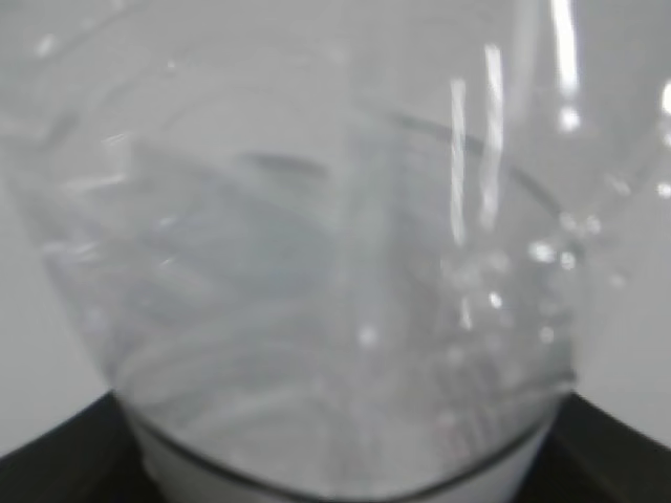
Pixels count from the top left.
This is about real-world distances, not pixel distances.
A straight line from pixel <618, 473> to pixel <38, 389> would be 0.248 meters long.
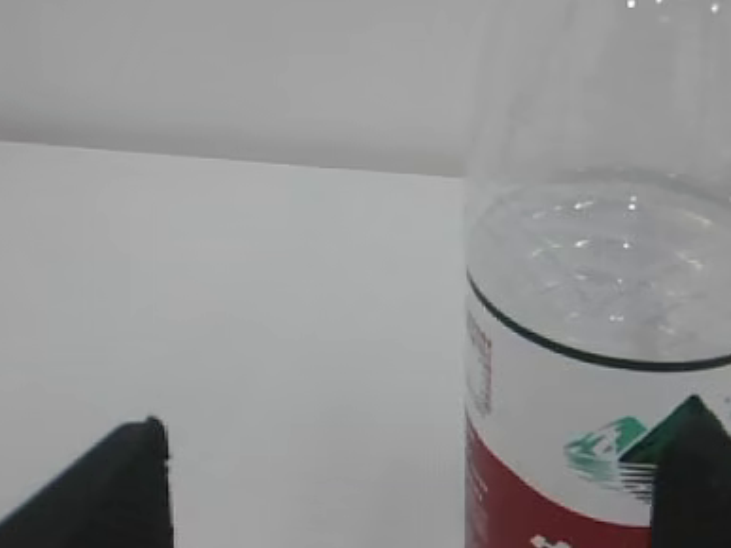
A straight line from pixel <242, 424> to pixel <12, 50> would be 0.272 meters long.
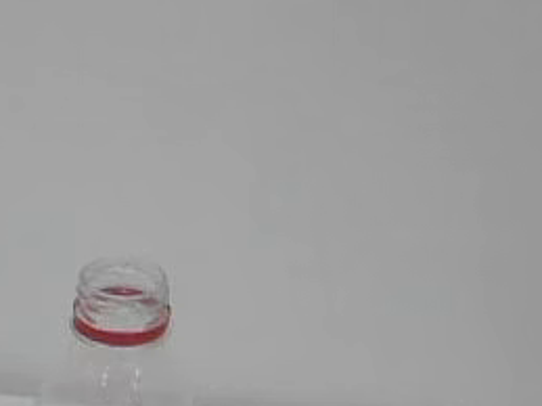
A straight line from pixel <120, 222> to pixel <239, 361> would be 0.117 meters long.
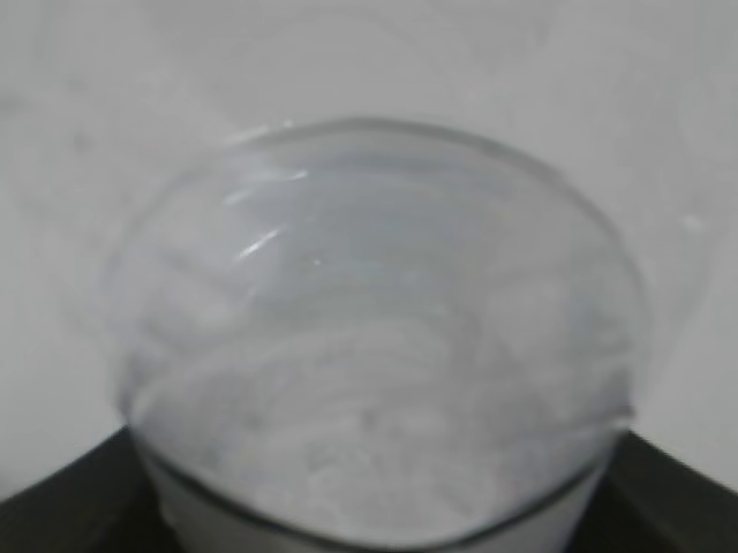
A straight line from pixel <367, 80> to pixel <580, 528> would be 0.254 meters long.
